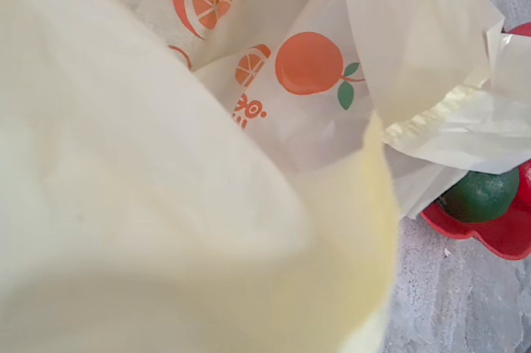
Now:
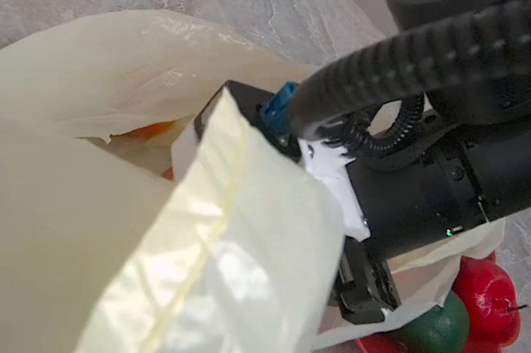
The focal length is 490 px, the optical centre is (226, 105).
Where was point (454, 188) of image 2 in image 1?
moved
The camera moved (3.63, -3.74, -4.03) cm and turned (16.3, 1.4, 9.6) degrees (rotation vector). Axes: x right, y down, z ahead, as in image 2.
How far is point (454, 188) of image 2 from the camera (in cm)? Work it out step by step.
In image 1: it moved, so can't triangulate
Depth: about 21.0 cm
